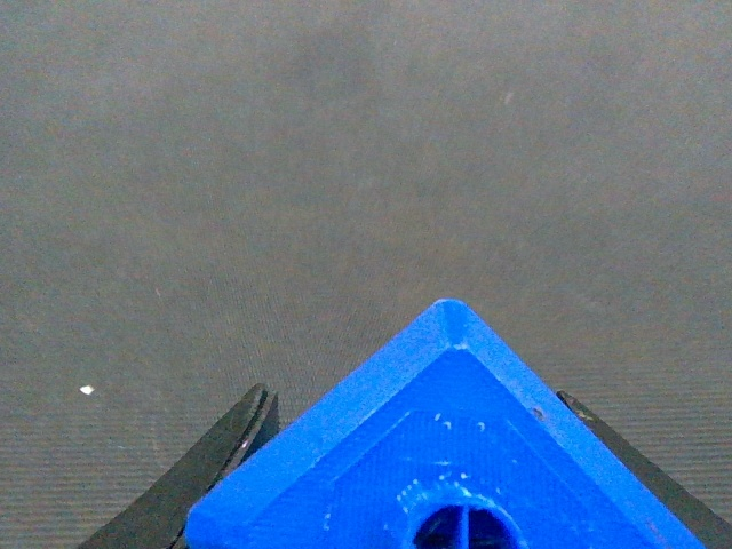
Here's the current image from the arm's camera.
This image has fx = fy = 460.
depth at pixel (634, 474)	66 millimetres.
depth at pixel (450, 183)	264 millimetres.
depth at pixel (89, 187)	272 millimetres.
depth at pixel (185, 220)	253 millimetres.
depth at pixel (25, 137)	300 millimetres.
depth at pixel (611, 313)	213 millimetres.
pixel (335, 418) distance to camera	65 millimetres.
